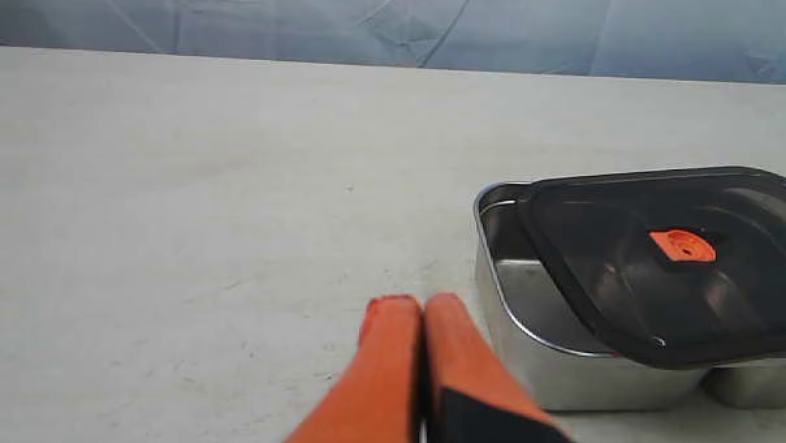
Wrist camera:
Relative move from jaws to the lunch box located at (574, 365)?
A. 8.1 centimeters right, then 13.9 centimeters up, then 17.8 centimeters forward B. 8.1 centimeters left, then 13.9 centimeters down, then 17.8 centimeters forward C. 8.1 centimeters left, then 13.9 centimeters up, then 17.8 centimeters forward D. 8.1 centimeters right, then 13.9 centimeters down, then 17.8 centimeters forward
D

